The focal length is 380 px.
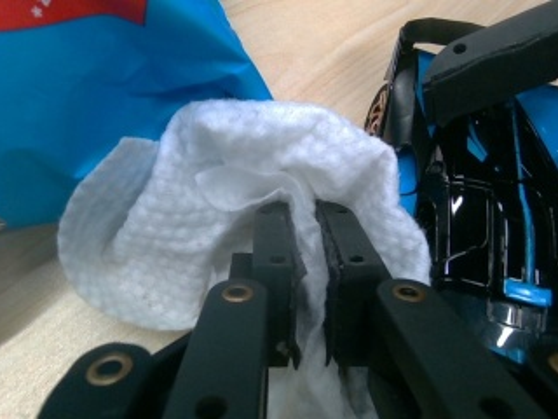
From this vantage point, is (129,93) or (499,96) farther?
(499,96)

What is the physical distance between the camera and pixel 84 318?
0.322 ft

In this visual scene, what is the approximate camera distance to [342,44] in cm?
15.7

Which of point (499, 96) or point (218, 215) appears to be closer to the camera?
point (218, 215)

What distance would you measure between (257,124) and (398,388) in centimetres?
5.3

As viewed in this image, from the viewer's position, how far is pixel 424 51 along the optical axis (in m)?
0.12

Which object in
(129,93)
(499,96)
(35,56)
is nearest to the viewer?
(35,56)

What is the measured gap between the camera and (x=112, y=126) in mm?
82

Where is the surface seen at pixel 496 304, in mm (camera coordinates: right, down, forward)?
(49, 22, 87)

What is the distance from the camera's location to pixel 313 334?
3.00 inches

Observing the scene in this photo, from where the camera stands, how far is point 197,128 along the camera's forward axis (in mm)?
74

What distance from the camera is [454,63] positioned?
3.89 inches

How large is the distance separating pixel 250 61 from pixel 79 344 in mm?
82

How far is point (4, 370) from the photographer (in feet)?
0.30

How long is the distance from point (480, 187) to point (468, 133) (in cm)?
2.0

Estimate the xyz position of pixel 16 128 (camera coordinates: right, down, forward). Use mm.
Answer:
(-48, -15, 67)

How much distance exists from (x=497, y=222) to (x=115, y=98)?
93mm

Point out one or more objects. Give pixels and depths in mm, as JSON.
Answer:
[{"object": "white wipe", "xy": [244, 210], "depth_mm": 82}]
